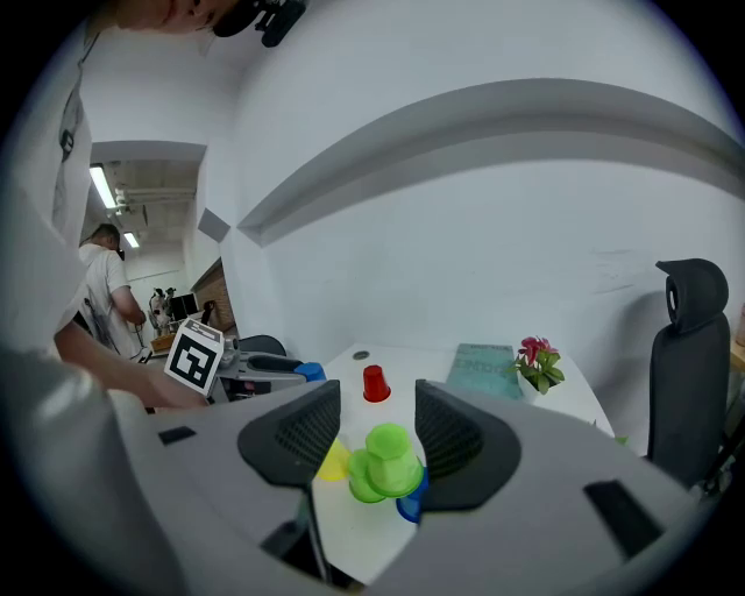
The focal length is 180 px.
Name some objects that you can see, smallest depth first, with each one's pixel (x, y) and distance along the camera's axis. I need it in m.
1. blue plastic cup: [312, 371]; 0.256 m
2. teal book: [483, 368]; 0.400 m
3. red plastic cup: [376, 389]; 0.407 m
4. black office chair: [267, 343]; 0.959 m

